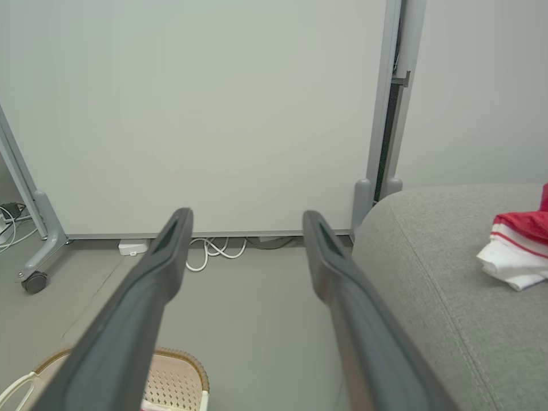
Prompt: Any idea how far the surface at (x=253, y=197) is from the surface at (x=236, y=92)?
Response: approx 28.6cm

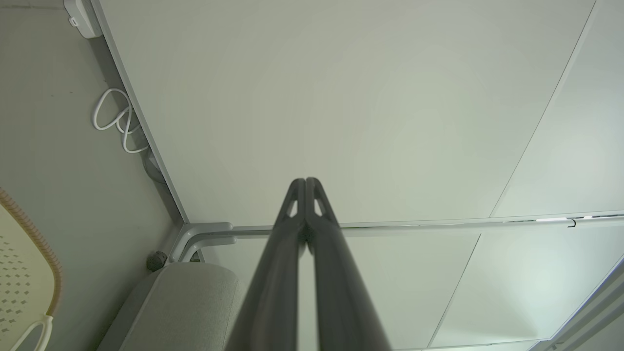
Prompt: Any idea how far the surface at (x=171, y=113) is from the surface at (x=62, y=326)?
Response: approx 56.8cm

